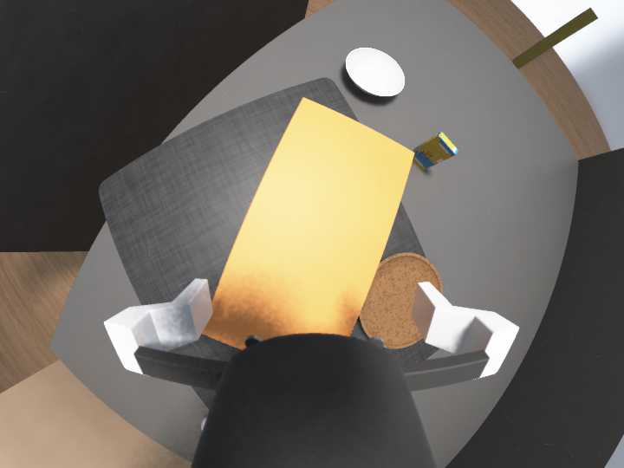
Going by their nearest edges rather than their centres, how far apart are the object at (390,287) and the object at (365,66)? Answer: 9 inches
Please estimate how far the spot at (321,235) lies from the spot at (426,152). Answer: 8 inches
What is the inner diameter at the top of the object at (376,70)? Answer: 4 inches
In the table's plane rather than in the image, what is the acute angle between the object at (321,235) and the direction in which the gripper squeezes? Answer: 69 deg
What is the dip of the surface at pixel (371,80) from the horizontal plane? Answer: 0 deg
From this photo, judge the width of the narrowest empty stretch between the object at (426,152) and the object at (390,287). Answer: 5 inches
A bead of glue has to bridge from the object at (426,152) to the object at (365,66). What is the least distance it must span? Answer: 3 inches
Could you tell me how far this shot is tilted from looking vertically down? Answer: 10 deg
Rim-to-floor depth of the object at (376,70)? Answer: 1 inch
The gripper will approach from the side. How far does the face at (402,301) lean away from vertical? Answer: 90 deg
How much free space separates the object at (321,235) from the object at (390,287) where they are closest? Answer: 1 inch
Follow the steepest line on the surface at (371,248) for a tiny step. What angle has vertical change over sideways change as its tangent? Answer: 0 deg
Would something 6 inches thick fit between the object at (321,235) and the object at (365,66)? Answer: No
